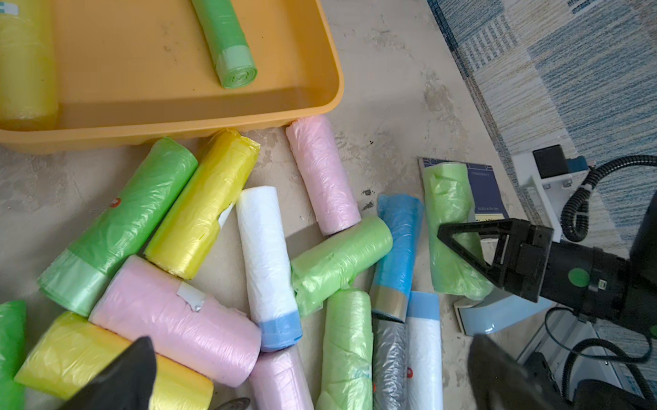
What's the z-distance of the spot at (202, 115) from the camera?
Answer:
Approx. 0.33 metres.
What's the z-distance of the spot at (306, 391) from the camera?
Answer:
Approx. 0.31 metres.
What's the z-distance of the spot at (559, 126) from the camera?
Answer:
Approx. 0.60 metres.
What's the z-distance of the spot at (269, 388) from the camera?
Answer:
Approx. 0.29 metres.
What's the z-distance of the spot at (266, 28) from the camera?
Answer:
Approx. 0.40 metres.
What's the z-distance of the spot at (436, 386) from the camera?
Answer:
Approx. 0.38 metres.
